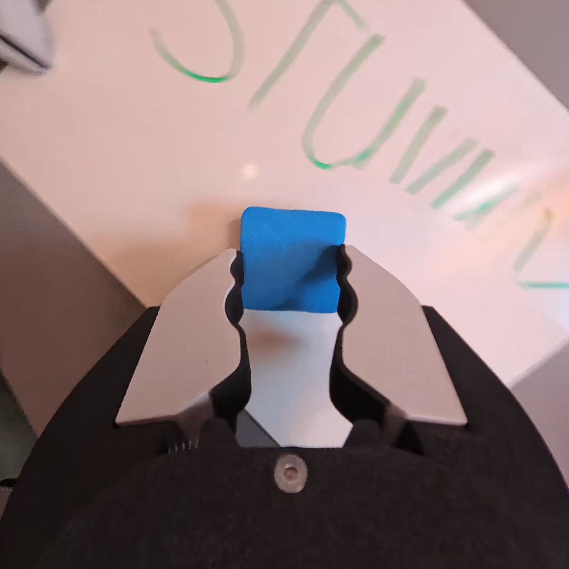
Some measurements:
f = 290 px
Q: What's the distance from my viewpoint to the spot at (238, 360)? Round it. Don't use digits.
A: eight centimetres
Q: what is distance between the spot at (238, 360) and the spot at (188, 178)
Round it. Don't use digits.
A: twelve centimetres
Q: Check if the spot at (188, 178) is closer to camera than the spot at (9, 482). Write 1 for yes and 0 for no.
A: 1
Q: Can you tell how far the spot at (52, 228) is from the camera? Round it. Don't use digits.
A: eighteen centimetres
